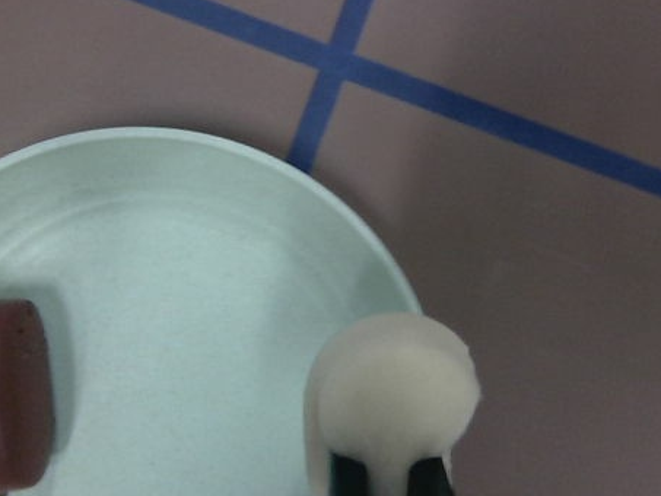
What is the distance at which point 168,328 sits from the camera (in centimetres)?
24.0

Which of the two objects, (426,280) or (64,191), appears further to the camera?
(426,280)

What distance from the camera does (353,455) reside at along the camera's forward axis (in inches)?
5.73

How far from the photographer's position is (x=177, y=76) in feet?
0.781

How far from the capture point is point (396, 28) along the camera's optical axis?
0.242 meters

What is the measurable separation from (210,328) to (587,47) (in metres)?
0.172

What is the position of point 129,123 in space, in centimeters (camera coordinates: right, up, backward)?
(-7.1, 4.4, -23.8)

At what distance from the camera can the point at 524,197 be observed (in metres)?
0.249

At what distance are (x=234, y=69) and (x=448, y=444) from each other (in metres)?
0.151

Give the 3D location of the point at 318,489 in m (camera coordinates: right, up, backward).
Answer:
(-0.003, -0.062, -0.174)

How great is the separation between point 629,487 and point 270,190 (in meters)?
0.176

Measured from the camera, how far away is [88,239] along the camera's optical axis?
9.28 inches

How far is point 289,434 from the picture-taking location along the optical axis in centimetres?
24.5

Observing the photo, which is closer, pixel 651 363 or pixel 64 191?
pixel 64 191

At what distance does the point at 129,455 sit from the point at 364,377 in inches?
4.95

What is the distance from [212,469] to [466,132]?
153 mm

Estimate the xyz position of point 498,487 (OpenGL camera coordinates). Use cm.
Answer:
(6.3, -9.0, -25.5)

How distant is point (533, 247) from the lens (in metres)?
0.251

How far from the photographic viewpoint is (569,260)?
25.2 centimetres

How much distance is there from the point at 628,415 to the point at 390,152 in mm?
134

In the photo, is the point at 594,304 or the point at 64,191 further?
the point at 594,304
